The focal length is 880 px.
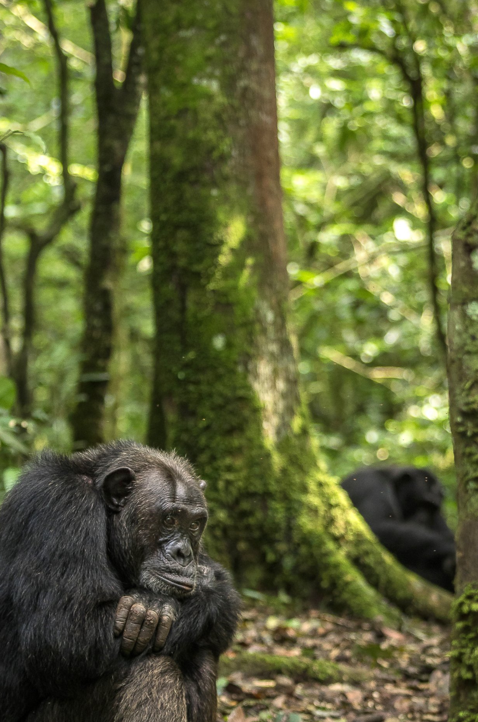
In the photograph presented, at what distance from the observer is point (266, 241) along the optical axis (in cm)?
673

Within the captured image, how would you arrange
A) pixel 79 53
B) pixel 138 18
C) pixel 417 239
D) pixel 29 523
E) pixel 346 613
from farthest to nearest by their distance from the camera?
pixel 79 53 > pixel 417 239 > pixel 138 18 > pixel 346 613 > pixel 29 523

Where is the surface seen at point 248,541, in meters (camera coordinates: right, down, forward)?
(0.07, 1.35, 6.54)

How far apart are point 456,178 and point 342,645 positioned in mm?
8892

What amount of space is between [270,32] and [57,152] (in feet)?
36.7

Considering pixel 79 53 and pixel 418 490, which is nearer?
pixel 418 490

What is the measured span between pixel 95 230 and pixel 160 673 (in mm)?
6271

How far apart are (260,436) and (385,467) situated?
4.18 metres

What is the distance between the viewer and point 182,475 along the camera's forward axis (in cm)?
448

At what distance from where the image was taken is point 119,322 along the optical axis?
963 centimetres

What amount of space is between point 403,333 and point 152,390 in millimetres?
8574

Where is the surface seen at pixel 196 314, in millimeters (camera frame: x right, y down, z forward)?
(-315, -340, 6553)

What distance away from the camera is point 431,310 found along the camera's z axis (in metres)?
14.5

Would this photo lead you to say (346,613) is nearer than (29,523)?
No

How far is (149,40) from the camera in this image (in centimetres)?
704

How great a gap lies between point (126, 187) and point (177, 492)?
11.5 meters

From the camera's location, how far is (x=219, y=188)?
657 cm

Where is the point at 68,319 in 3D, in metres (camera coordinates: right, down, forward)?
(-4.00, -0.98, 20.68)

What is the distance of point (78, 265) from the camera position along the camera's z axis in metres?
12.1

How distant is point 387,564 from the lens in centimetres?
706

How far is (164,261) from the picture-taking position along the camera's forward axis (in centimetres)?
671

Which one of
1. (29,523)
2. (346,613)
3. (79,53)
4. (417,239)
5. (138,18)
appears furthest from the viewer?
(79,53)

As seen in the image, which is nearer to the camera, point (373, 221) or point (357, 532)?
point (357, 532)
